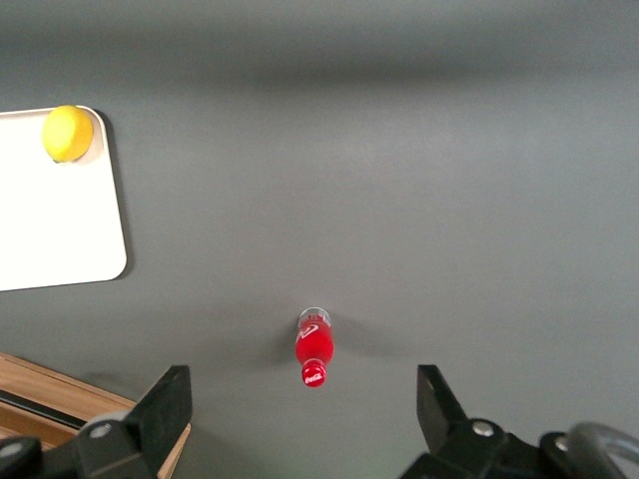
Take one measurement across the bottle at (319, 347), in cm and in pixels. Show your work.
Physical span ≈ 4.9 cm
Edge pixels: (296, 347), (332, 347)
Span in the image = 332 - 296 = 36 px
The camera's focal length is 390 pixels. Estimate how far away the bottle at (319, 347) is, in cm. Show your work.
Depth = focal length * physical span / span in the image = 390 * 4.9 / 36 = 53.1 cm
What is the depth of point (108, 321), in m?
0.619
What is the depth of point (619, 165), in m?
0.619
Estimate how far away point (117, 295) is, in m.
0.614
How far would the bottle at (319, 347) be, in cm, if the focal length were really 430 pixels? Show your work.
Depth = focal length * physical span / span in the image = 430 * 4.9 / 36 = 58.5 cm
